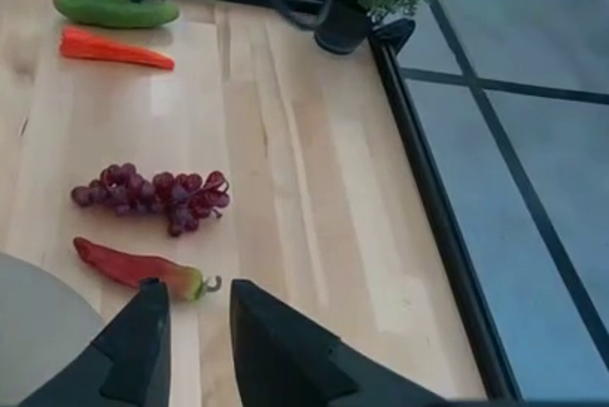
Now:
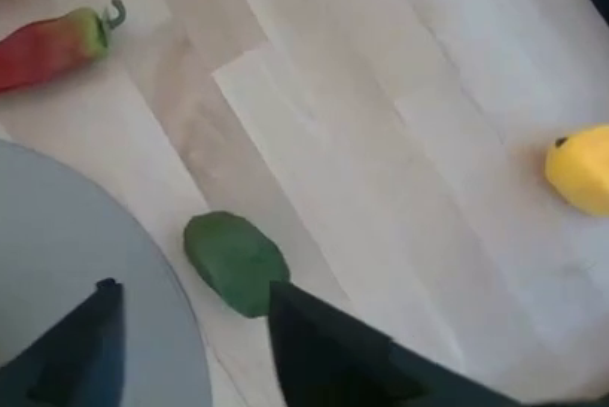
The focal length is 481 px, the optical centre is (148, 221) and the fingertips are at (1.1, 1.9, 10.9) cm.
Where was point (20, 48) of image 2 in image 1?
[145, 266]
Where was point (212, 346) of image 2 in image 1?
out of view
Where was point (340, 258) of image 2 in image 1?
out of view
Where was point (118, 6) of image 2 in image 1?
[217, 281]
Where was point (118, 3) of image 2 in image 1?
[218, 280]
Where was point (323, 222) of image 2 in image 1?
out of view
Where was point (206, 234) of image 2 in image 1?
out of view
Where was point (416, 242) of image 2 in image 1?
out of view
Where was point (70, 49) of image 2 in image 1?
[174, 286]
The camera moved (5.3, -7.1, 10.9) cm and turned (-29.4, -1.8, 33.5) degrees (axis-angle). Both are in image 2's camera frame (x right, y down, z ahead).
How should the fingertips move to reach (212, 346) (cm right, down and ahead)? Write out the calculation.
Same point in image 1: out of view, so can't triangulate
Estimated depth ≈ 31.7 cm
Right of the camera = (x − centre x) × depth ÷ focal length = (212 − 148) × 31.7 ÷ 481 = 4.2 cm
Down from the camera = (y − centre y) × depth ÷ focal length = (346 − 221) × 31.7 ÷ 481 = 8.2 cm
From the fingertips = (right, down, depth) − fingertips = (4.2, 8.2, 31.7) − (1.1, 1.9, 10.9) = (3.1, 6.3, 20.8) cm
Would the fingertips close on that exact spot? no
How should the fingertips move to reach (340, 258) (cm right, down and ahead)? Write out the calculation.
Same point in image 1: out of view, so can't triangulate
Estimated depth ≈ 31.6 cm
Right of the camera = (x − centre x) × depth ÷ focal length = (340 − 148) × 31.6 ÷ 481 = 12.6 cm
Down from the camera = (y − centre y) × depth ÷ focal length = (258 − 221) × 31.6 ÷ 481 = 2.4 cm
From the fingertips = (right, down, depth) − fingertips = (12.6, 2.4, 31.6) − (1.1, 1.9, 10.9) = (11.5, 0.5, 20.7) cm
Would the fingertips close on that exact spot? no
